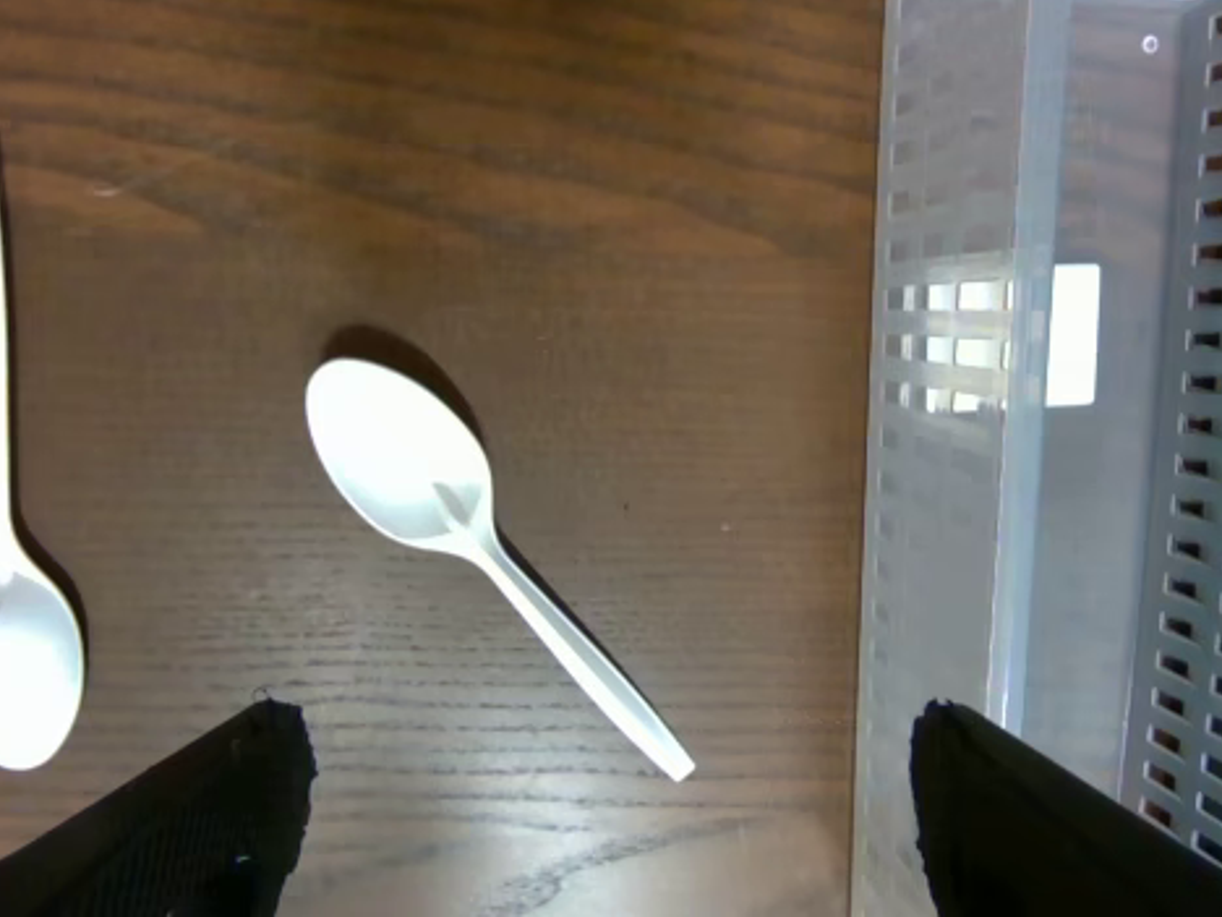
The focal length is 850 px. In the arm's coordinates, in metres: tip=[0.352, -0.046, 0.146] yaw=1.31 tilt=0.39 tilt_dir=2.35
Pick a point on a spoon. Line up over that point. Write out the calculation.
Spoon: at (400, 450)
Where the gripper would land: (491, 501)
Offset right in the image ≈ -0.025 m
Offset up in the image ≈ 0.016 m
Image right, in the arm's axes = (cos(yaw), sin(yaw)) = (cos(1.31), sin(1.31)) = (0.258, 0.966)
Image up, in the arm's axes = (-sin(yaw), cos(yaw)) = (-0.966, 0.258)
Move = offset right · image right + offset up · image up = -0.025 · (0.258, 0.966) + 0.016 · (-0.966, 0.258) = (-0.022, -0.020) m
New position = tip + move = (0.352, -0.046) + (-0.022, -0.020) = (0.330, -0.066) m
Distance to move = √((-0.022)² + (-0.020)²) = 0.030 m
Lined up already (within 0.02 m)? 0.030 ≥ 0.02, so no
